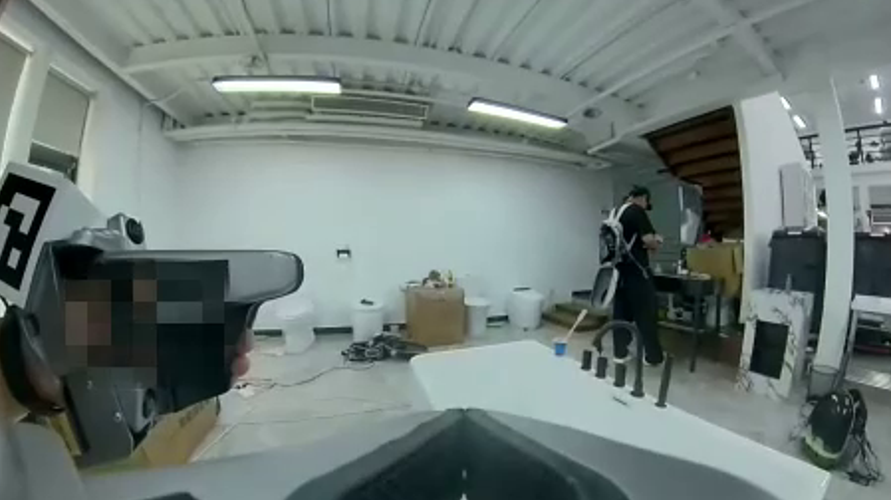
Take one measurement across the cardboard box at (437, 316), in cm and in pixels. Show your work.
Real size ≈ 63.9 cm
Opposite edges: (407, 316), (465, 316)
Size in the image = 465 - 407 = 58 px
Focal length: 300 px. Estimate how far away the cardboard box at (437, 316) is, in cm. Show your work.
Distance from the camera = focal length · real size / size in the image = 300 · 63.9 / 58 = 330.5 cm
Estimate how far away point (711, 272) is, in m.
2.48
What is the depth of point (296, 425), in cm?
157.4
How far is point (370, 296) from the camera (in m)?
3.71
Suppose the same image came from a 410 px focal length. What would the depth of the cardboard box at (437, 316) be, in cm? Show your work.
Distance from the camera = focal length · real size / size in the image = 410 · 63.9 / 58 = 451.7 cm
